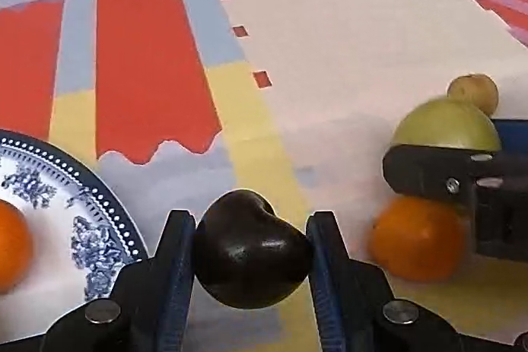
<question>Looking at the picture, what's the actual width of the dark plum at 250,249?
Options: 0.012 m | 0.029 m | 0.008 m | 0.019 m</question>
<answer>0.029 m</answer>
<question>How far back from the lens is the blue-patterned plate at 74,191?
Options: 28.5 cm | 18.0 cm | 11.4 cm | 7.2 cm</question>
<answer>18.0 cm</answer>
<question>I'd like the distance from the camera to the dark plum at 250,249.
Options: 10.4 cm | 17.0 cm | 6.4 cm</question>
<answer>10.4 cm</answer>
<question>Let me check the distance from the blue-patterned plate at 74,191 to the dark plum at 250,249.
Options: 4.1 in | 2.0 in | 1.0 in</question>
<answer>4.1 in</answer>
